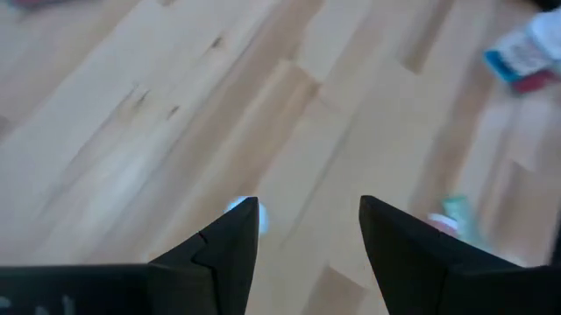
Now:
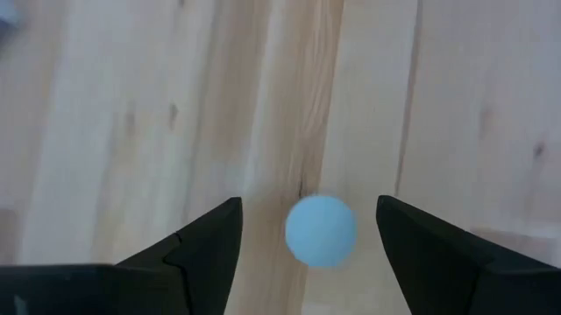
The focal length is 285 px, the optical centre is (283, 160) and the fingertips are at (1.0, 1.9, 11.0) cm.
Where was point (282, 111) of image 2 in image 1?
[247, 144]
